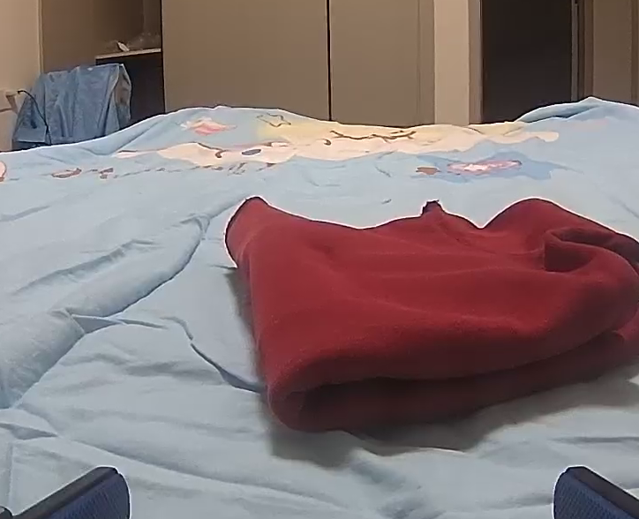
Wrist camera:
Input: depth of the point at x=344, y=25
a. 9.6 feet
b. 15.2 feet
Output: a.
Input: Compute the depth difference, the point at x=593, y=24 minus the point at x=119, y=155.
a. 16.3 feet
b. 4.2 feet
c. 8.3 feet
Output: c.
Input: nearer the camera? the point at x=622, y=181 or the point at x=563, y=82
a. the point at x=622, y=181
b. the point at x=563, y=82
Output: a.
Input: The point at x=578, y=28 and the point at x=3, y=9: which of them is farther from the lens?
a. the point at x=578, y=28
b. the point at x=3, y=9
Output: a.
